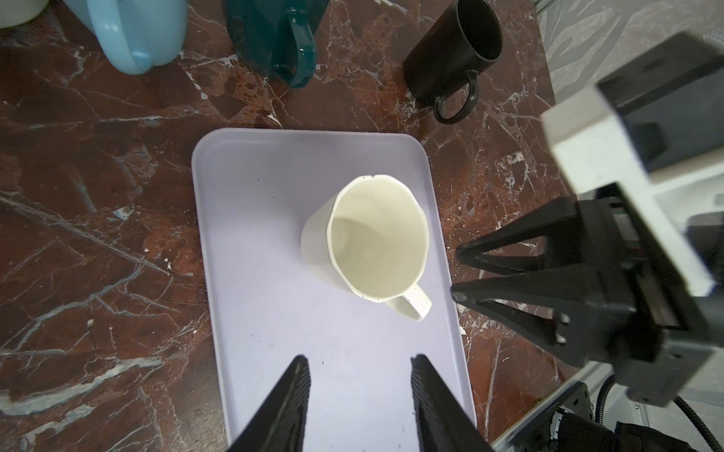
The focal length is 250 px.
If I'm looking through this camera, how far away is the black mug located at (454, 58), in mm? 299 mm
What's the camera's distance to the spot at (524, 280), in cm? 14.6 cm
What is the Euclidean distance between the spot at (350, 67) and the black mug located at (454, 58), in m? 0.127 m
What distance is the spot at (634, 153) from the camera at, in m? 0.090 m
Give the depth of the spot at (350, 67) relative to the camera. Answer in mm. 322 mm
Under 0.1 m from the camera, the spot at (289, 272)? no
